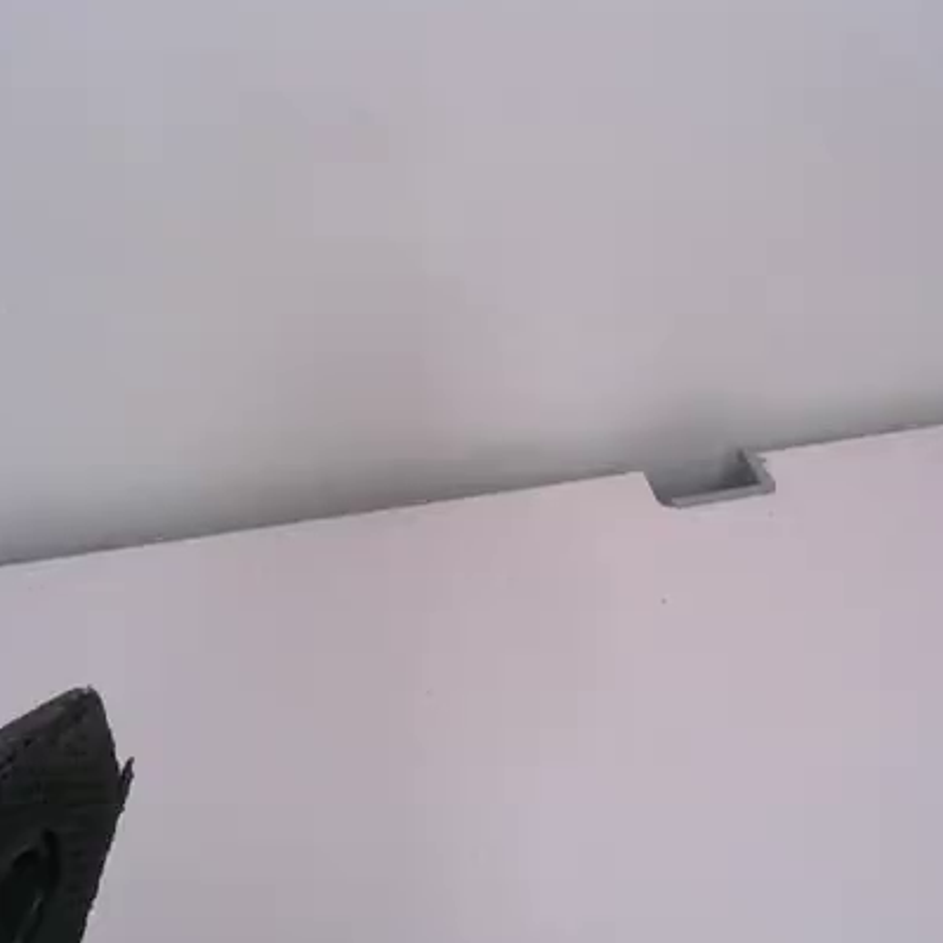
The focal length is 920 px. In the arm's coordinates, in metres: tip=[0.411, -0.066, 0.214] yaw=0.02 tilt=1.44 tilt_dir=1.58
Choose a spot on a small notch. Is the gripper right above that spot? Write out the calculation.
Small notch: at (713, 482)
Spot straight below the gripper: below the picture
Error right in the picture ≈ 0.096 m
Error up in the picture ≈ 0.348 m
Picture right, in the arm's axes = (cos(yaw), sin(yaw)) = (cos(0.02), sin(0.02)) = (1.000, 0.020)
Picture up, in the arm's axes = (-sin(yaw), cos(yaw)) = (-0.020, 1.000)
Move = error right × picture right + error up × picture up = 0.096 × (1.000, 0.020) + 0.348 × (-0.020, 1.000) = (0.089, 0.350) m
Goal = tip + move = (0.411, -0.066) + (0.089, 0.350) = (0.500, 0.284) m
Distance to move = √(0.089² + 0.350²) = 0.361 m
Lined up (within 0.02 m)? 0.361 ≥ 0.02, so no
